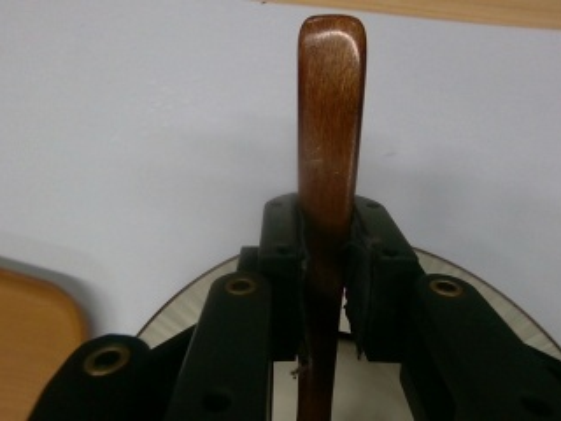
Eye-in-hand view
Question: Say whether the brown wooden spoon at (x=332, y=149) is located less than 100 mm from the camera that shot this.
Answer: yes

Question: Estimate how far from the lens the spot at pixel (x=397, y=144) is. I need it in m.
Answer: ~0.207 m

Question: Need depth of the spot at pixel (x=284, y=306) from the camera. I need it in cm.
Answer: ~7.6 cm

